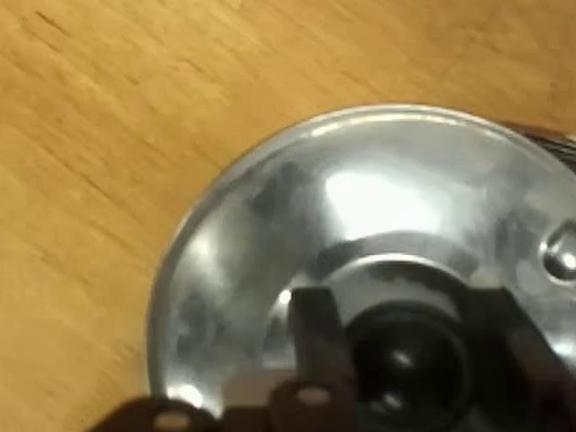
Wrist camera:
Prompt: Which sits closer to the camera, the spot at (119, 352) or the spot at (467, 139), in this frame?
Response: The spot at (467, 139).

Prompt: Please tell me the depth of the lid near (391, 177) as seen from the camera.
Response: Approx. 18.9 cm.

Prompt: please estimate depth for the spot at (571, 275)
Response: Approx. 18.6 cm.

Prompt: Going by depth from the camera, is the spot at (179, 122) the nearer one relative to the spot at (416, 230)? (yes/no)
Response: No.

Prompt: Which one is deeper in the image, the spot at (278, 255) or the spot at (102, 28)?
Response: The spot at (102, 28).

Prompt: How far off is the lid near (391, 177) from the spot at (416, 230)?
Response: Approx. 1.1 cm.

